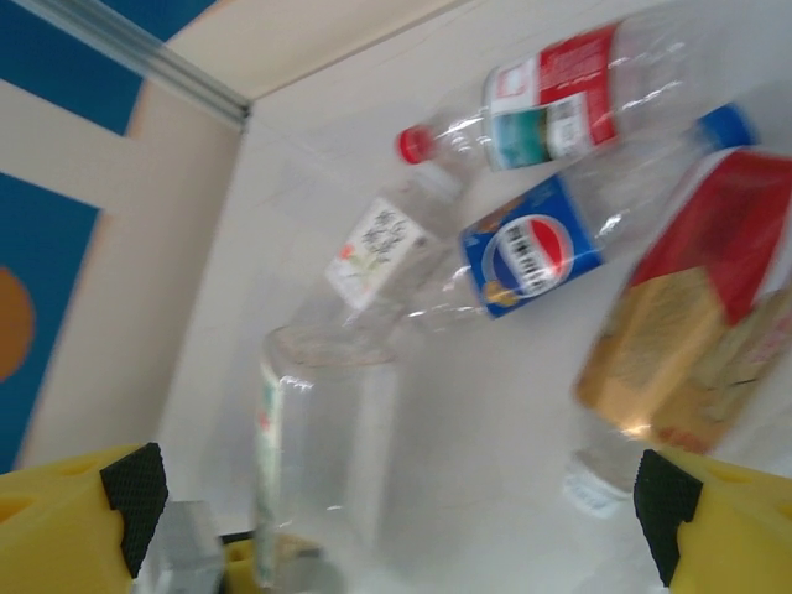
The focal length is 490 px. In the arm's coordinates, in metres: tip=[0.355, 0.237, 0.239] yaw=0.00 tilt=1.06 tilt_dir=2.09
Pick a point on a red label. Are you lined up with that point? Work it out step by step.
Red label: at (675, 347)
Spot straight below the gripper: (685, 488)
Gap right in the picture ~ 0.021 m, after correcting for the viewing angle (in raw pixels, the point is left of the landing spot)
Gap up in the picture ~ 0.057 m
Picture right, in the arm's axes = (cos(yaw), sin(yaw)) = (cos(0.00), sin(0.00)) = (1.000, 0.000)
Picture up, in the arm's axes = (-sin(yaw), cos(yaw)) = (0.000, 1.000)
Move = gap right * picture right + gap up * picture up = 0.021 * (1.000, 0.000) + 0.057 * (0.000, 1.000) = (0.021, 0.057) m
Target = tip + move = (0.355, 0.237) + (0.021, 0.057) = (0.376, 0.294) m
Distance to move = sqrt(0.021**2 + 0.057**2) = 0.061 m
Lined up (within 0.02 m)? 0.061 >= 0.02, so no
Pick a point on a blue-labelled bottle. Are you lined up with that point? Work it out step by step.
Blue-labelled bottle: at (532, 254)
Spot straight below the gripper: (685, 488)
Gap right in the picture ~ -0.047 m
Gap up in the picture ~ 0.132 m
Picture right, in the arm's axes = (cos(yaw), sin(yaw)) = (cos(0.00), sin(0.00)) = (1.000, 0.000)
Picture up, in the arm's axes = (-sin(yaw), cos(yaw)) = (0.000, 1.000)
Move = gap right * picture right + gap up * picture up = -0.047 * (1.000, 0.000) + 0.132 * (0.000, 1.000) = (-0.047, 0.132) m
Target = tip + move = (0.355, 0.237) + (-0.047, 0.132) = (0.308, 0.369) m
Distance to move = sqrt((-0.047)**2 + 0.132**2) = 0.140 m
Lined up (within 0.02 m)? 0.140 >= 0.02, so no
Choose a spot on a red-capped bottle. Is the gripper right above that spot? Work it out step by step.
Red-capped bottle: at (545, 105)
Spot straight below the gripper: (685, 488)
Gap right in the picture ~ -0.026 m
Gap up in the picture ~ 0.235 m
Picture right, in the arm's axes = (cos(yaw), sin(yaw)) = (cos(0.00), sin(0.00)) = (1.000, 0.000)
Picture up, in the arm's axes = (-sin(yaw), cos(yaw)) = (0.000, 1.000)
Move = gap right * picture right + gap up * picture up = -0.026 * (1.000, 0.000) + 0.235 * (0.000, 1.000) = (-0.026, 0.235) m
Target = tip + move = (0.355, 0.237) + (-0.026, 0.235) = (0.329, 0.472) m
Distance to move = sqrt((-0.026)**2 + 0.235**2) = 0.236 m
Lined up (within 0.02 m)? 0.236 >= 0.02, so no
